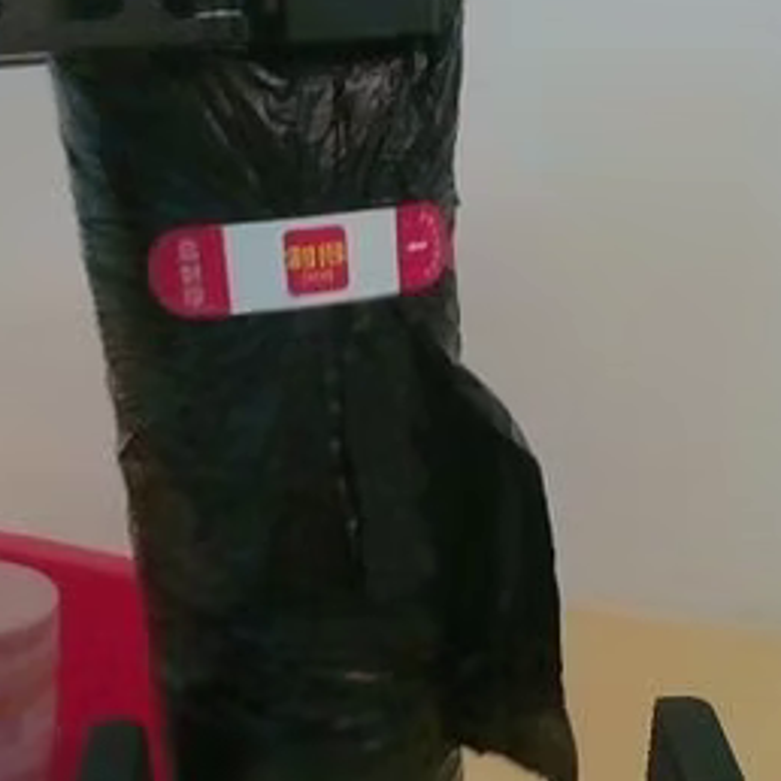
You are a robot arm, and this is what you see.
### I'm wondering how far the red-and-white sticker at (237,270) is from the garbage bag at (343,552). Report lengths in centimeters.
3.7

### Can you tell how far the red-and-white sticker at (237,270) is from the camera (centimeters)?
13.1

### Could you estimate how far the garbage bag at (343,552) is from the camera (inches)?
5.7

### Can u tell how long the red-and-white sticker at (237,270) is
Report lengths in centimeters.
3.5

